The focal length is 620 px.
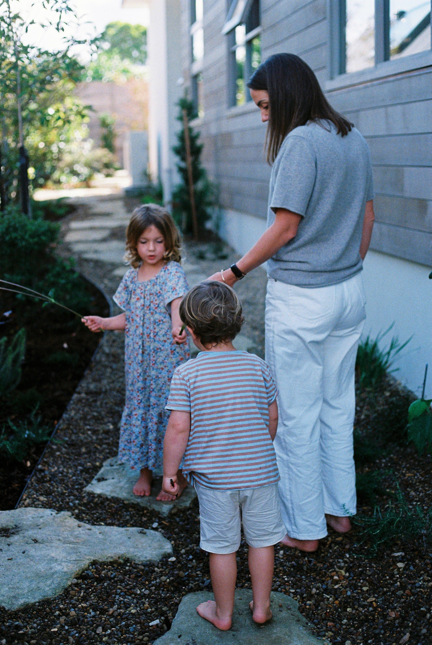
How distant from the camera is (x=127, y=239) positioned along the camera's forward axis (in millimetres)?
2818

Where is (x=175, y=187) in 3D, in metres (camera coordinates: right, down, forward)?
(-0.62, -2.06, 9.49)

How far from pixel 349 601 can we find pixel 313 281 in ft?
3.67

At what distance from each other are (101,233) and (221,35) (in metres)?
3.02

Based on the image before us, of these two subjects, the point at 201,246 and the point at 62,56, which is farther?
the point at 201,246

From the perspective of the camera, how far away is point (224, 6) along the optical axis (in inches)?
294

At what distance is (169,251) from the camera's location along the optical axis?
9.25 feet

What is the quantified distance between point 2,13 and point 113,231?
4.94 meters

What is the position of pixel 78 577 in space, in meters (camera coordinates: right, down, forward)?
(-0.48, 0.90, 2.18)

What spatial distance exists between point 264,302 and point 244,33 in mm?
3331

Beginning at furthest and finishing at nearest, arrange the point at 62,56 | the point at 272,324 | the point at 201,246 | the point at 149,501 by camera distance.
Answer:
the point at 201,246 > the point at 62,56 > the point at 149,501 > the point at 272,324

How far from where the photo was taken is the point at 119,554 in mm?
2350

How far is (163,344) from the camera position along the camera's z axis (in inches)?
111

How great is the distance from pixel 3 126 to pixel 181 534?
4.64 meters

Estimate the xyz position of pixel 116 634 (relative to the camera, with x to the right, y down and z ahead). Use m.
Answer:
(-0.31, 0.98, 1.96)

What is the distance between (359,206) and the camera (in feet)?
7.49

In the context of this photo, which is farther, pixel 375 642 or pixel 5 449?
pixel 5 449

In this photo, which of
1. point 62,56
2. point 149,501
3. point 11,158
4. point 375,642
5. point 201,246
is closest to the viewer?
point 375,642

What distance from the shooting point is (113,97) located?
2373 centimetres

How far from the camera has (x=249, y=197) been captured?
6.97m

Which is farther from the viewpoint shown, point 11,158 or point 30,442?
point 11,158

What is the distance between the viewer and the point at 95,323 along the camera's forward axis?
2719 millimetres

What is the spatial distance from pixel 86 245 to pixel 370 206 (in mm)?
5853
